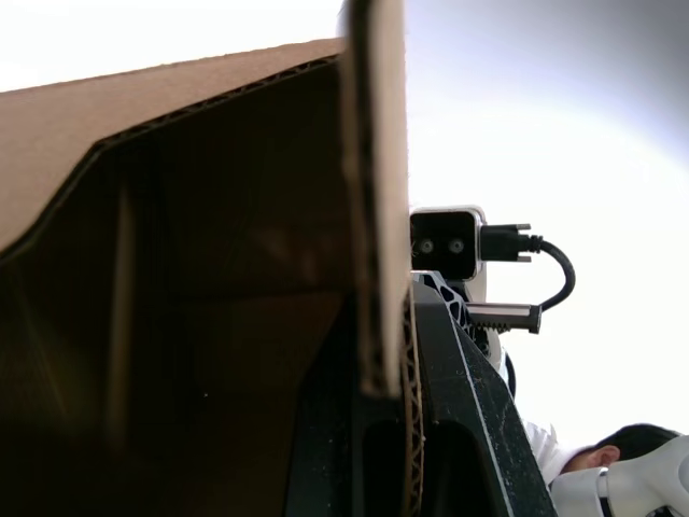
Tell me how far into the scene the point at (439, 476) sits, measured from the camera. Answer in cm. Number only. -> 6.1
distance from camera to the point at (320, 262)? Answer in cm. Number only. -> 13.6
Range to the point at (138, 316)? Answer in cm. Number only. -> 13.4
From where this photo was taken, how far away is the point at (338, 380)? Answer in cm. Number only. -> 6.6
Hey, which is nearer the camera, the point at (584, 483) or the point at (299, 274)? -> point at (299, 274)
